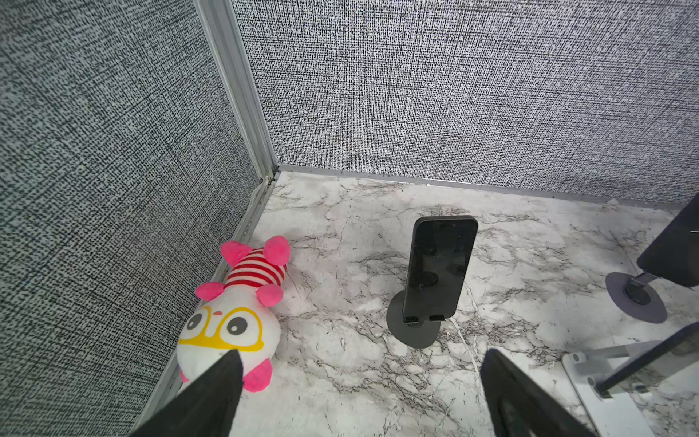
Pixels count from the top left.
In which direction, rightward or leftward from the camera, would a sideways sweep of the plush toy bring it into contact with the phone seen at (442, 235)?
rightward
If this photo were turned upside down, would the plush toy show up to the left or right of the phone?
right
